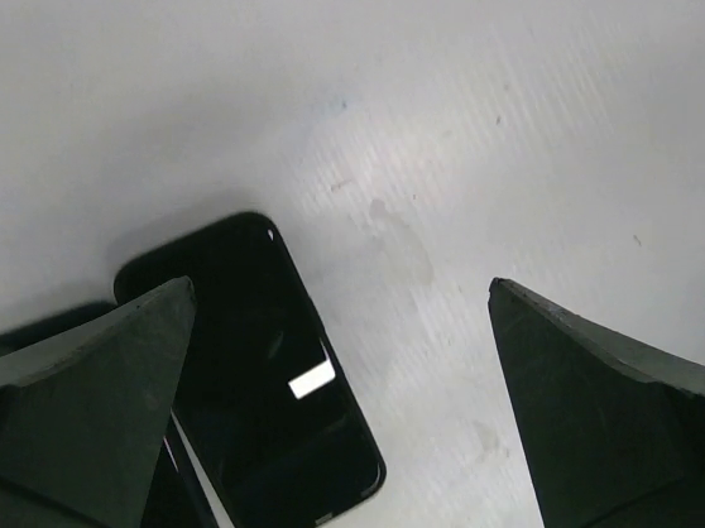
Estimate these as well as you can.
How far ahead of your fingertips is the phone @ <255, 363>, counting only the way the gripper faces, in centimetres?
1.4cm
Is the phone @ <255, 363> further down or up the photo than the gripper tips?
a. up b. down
b
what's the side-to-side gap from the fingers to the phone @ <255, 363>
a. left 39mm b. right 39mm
a
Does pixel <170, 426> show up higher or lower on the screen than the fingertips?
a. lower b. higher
a
